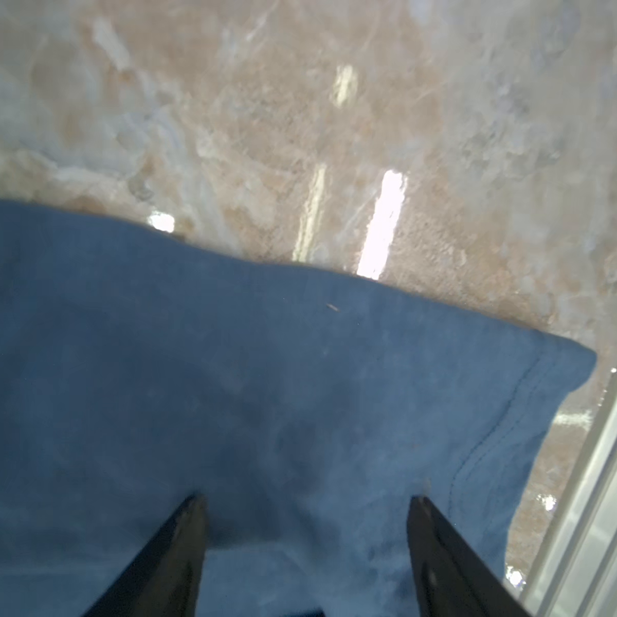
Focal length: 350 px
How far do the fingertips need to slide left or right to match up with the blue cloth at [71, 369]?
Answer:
left 6.8 centimeters
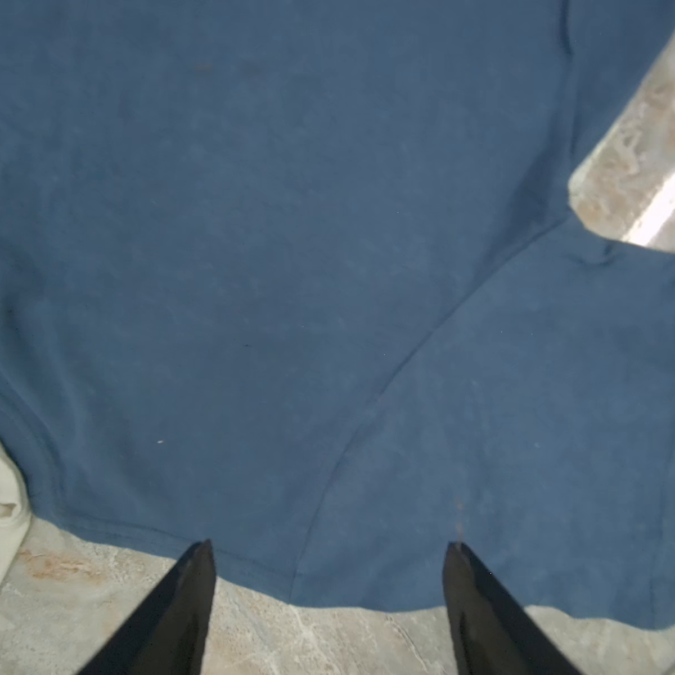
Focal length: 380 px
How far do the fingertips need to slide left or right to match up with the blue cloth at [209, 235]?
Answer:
left 5.8 centimeters
